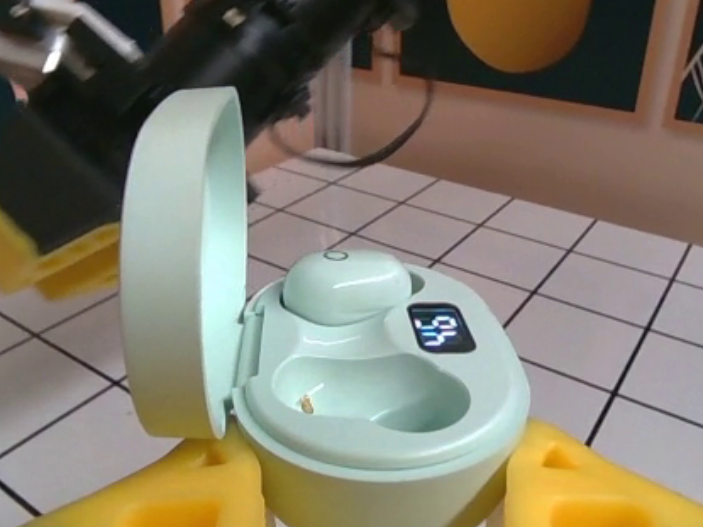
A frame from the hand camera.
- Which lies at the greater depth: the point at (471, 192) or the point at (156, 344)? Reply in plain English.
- The point at (471, 192) is further away.
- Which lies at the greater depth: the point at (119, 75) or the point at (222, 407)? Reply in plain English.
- The point at (119, 75) is further away.
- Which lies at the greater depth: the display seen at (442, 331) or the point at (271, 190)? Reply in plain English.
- The point at (271, 190) is further away.
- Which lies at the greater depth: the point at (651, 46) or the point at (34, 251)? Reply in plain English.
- The point at (651, 46) is further away.
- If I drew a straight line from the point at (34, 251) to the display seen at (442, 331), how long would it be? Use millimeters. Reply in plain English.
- Close to 182 millimeters.
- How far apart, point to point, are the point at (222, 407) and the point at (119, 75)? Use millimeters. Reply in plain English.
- Around 183 millimeters.
